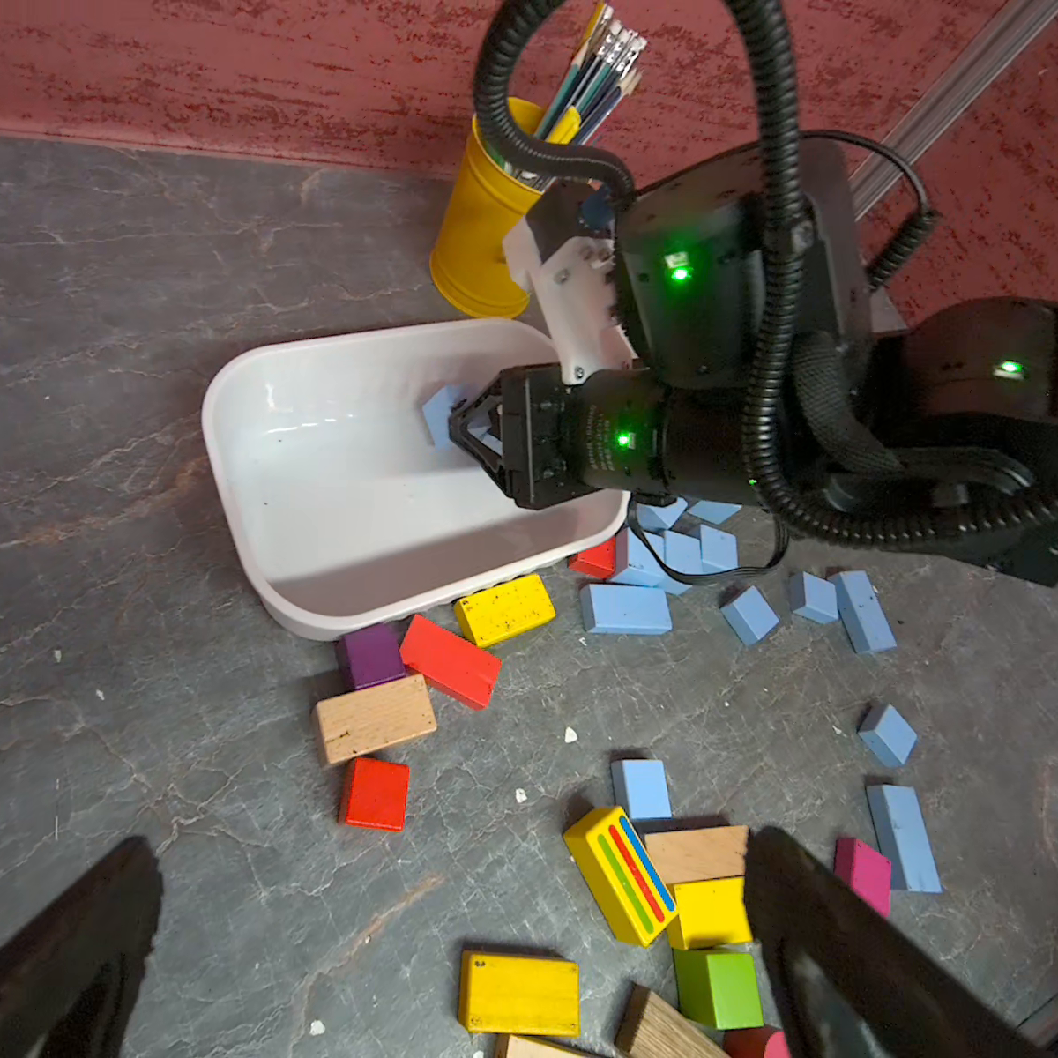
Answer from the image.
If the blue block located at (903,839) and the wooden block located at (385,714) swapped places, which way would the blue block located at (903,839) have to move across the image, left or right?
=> left
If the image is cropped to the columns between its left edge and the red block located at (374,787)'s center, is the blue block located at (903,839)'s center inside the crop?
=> no
